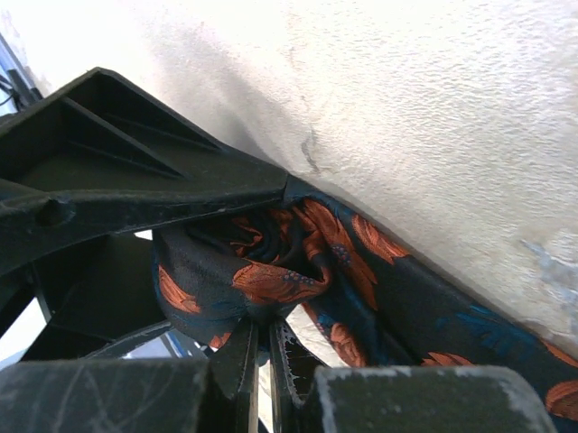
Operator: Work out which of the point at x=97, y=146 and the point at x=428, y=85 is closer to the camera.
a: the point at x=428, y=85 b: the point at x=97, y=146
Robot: a
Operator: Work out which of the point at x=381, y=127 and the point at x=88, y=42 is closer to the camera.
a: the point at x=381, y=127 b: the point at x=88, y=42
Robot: a
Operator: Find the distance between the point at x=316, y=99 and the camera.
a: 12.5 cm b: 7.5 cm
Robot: a
